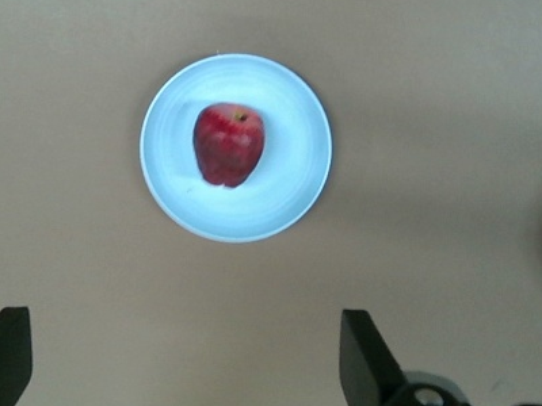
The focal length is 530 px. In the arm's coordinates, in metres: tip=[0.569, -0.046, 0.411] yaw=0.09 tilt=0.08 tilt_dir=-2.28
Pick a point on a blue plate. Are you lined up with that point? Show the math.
Blue plate: pixel (292, 150)
Where the gripper would land: (228, 157)
Gap right in the picture ≈ 0.066 m
Gap up in the picture ≈ -0.006 m
Picture right, in the arm's axes = (cos(yaw), sin(yaw)) = (cos(0.09), sin(0.09)) = (0.996, 0.090)
Picture up, in the arm's axes = (-sin(yaw), cos(yaw)) = (-0.090, 0.996)
Move = gap right · picture right + gap up · picture up = 0.066 · (0.996, 0.090) + (-0.006) · (-0.090, 0.996) = (0.066, 0.000) m
New position = tip + move = (0.569, -0.046) + (0.066, 0.000) = (0.635, -0.046) m
Length of the move = √(0.066² + 0.000²) = 0.066 m
Lined up (within 0.02 m)? 0.066 ≥ 0.02, so no
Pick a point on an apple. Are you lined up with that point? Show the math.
Apple: pixel (229, 145)
Where the gripper would land: (228, 157)
Gap right in the picture ≈ 0.002 m
Gap up in the picture ≈ 0.012 m
Picture right, in the arm's axes = (cos(yaw), sin(yaw)) = (cos(0.09), sin(0.09)) = (0.996, 0.090)
Picture up, in the arm's axes = (-sin(yaw), cos(yaw)) = (-0.090, 0.996)
Move = gap right · picture right + gap up · picture up = 0.002 · (0.996, 0.090) + 0.012 · (-0.090, 0.996) = (0.001, 0.012) m
New position = tip + move = (0.569, -0.046) + (0.001, 0.012) = (0.570, -0.034) m
Length of the move = √(0.001² + 0.012²) = 0.012 m
Lined up (within 0.02 m)? 0.012 < 0.02, so yes
